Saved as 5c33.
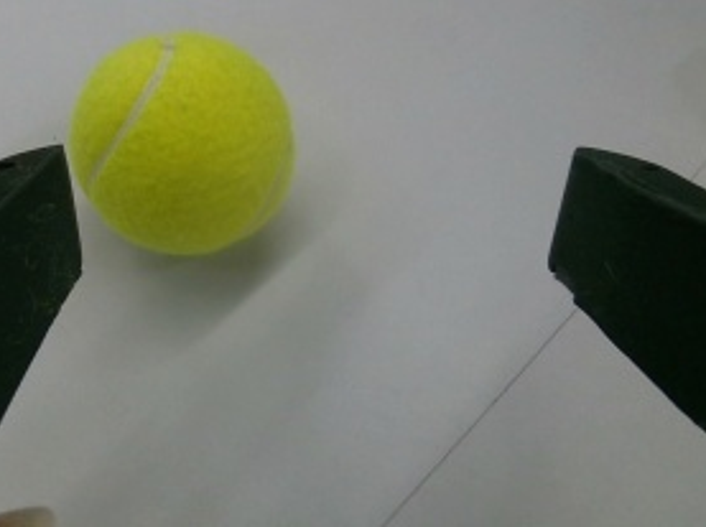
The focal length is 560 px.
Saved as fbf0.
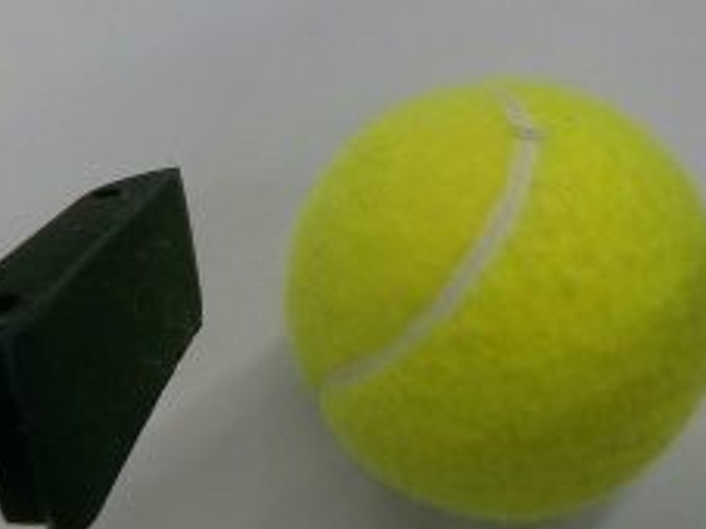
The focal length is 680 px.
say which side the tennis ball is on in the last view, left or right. right
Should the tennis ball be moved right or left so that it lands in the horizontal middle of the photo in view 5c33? right
